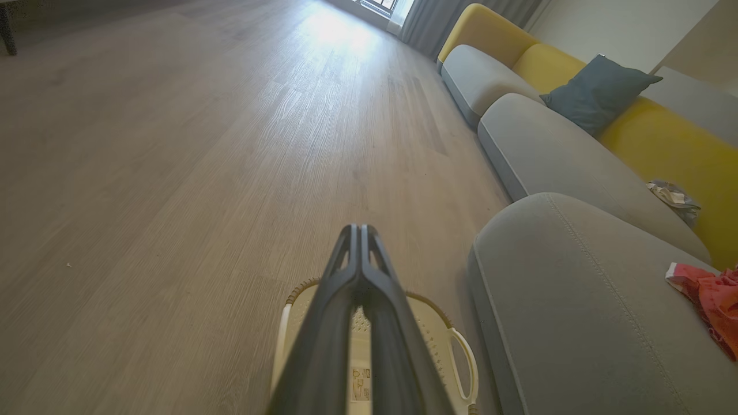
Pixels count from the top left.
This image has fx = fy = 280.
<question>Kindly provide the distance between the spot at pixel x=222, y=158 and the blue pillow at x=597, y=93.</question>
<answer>1.843 meters</answer>
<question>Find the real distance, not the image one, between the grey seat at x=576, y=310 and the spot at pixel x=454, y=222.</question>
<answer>0.548 meters</answer>
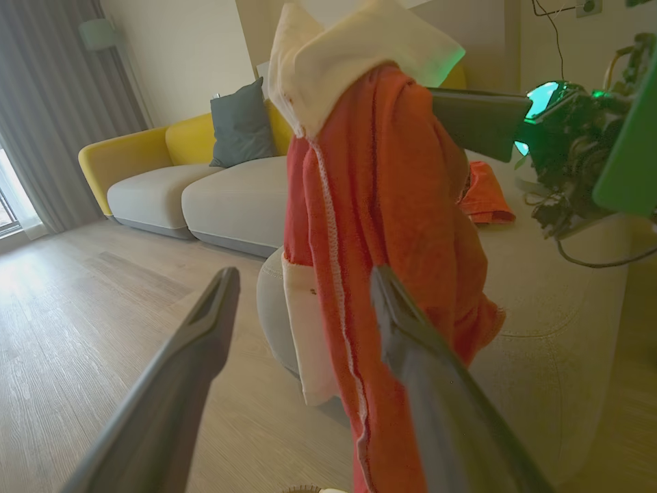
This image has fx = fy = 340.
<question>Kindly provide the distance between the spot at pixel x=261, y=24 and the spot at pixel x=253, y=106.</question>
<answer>0.751 meters</answer>
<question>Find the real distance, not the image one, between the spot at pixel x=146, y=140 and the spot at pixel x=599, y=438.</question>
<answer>2.866 meters</answer>
